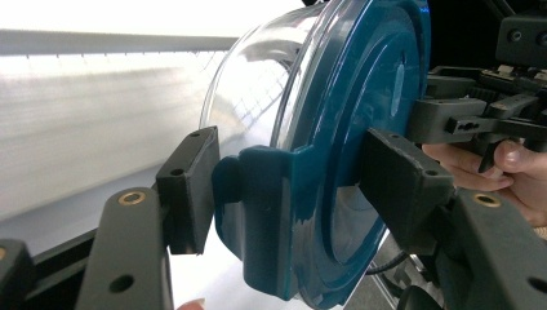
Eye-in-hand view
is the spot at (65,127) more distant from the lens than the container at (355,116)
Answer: Yes.
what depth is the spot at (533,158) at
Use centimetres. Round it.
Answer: About 18 cm.
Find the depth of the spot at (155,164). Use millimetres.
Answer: About 320 mm.
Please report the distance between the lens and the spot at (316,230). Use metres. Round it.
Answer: About 0.10 m.
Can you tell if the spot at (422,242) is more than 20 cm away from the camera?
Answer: No.
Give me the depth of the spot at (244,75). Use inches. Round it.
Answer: About 5 in.
